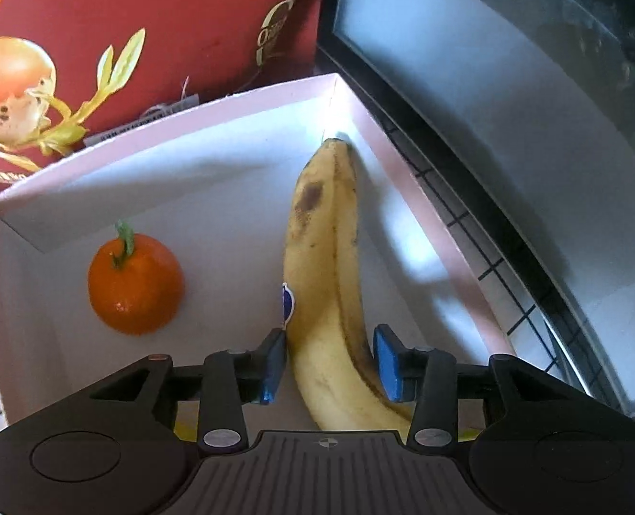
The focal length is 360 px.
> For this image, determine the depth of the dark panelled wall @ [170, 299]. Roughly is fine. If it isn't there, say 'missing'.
missing
